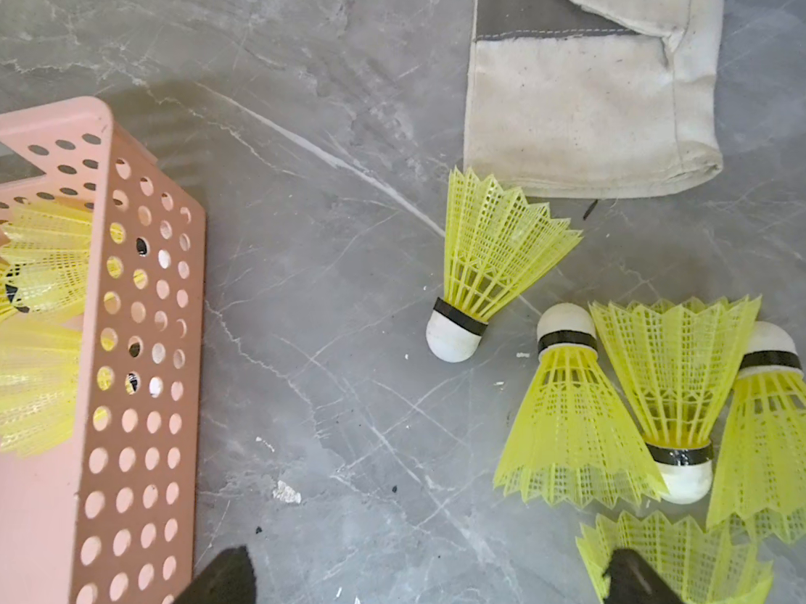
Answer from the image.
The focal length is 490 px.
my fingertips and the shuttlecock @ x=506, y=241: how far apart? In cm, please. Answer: 14.2cm.
